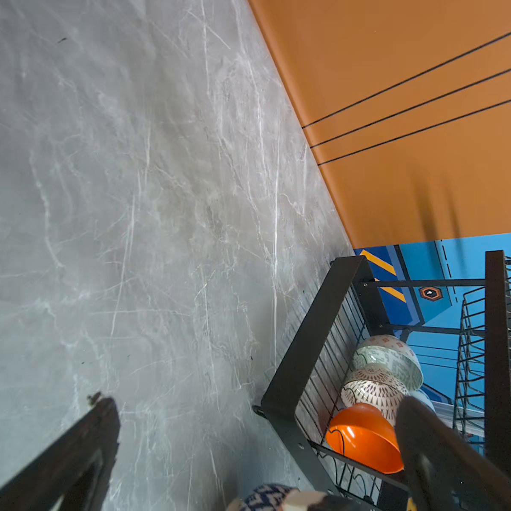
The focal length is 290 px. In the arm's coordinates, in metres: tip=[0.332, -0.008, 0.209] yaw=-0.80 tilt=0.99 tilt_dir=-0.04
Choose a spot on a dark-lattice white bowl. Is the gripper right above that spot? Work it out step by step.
Dark-lattice white bowl: at (372, 392)
Going straight down, the gripper lands at: (69, 346)
Error right in the image ≈ 0.407 m
Error up in the image ≈ -0.107 m
Image right, in the arm's axes = (cos(yaw), sin(yaw)) = (cos(-0.80), sin(-0.80)) = (0.697, -0.717)
Image up, in the arm's axes = (-sin(yaw), cos(yaw)) = (0.717, 0.697)
Move = error right × image right + error up × image up = 0.407 × (0.697, -0.717) + (-0.107) × (0.717, 0.697) = (0.207, -0.366) m
Goal = tip + move = (0.332, -0.008) + (0.207, -0.366) = (0.539, -0.374) m
Distance to move = √(0.207² + (-0.366)²) = 0.420 m
Lined up (within 0.02 m)? 0.420 ≥ 0.02, so no
